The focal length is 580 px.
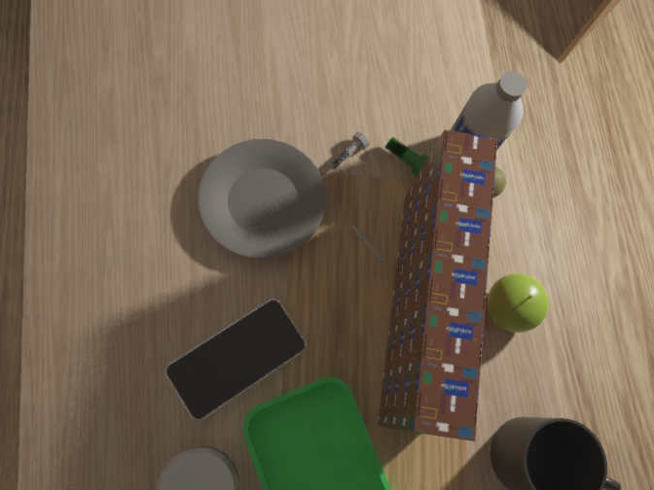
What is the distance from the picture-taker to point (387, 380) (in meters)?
0.660

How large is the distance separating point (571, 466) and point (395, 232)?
13.40 inches

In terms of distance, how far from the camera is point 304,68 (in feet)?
2.628

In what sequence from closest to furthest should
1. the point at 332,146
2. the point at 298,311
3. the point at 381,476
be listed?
the point at 381,476
the point at 298,311
the point at 332,146

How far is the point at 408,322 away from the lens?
0.596 meters

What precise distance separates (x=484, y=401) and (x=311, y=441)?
0.212 metres

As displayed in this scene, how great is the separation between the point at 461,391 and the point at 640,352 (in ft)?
3.766

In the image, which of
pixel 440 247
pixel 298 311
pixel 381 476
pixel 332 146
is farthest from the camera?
pixel 332 146

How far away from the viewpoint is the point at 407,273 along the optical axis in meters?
0.648

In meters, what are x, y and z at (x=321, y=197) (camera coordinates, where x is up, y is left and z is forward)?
(0.059, 0.007, 0.732)

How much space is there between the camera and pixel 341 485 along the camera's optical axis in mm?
657

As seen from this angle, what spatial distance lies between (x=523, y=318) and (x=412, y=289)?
15.7 cm

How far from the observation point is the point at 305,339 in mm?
694

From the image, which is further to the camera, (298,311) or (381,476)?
(298,311)

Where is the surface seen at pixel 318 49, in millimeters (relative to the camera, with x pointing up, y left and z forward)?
(273, 11, 811)

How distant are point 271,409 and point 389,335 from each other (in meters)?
0.163

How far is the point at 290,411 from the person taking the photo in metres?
0.675

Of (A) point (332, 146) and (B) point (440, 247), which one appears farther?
(A) point (332, 146)

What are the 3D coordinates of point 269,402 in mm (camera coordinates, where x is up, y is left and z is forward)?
(-179, 65, 660)

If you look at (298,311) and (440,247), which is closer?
(440,247)

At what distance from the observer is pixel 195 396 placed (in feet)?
2.188

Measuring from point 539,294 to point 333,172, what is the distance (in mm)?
298

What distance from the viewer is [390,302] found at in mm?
721
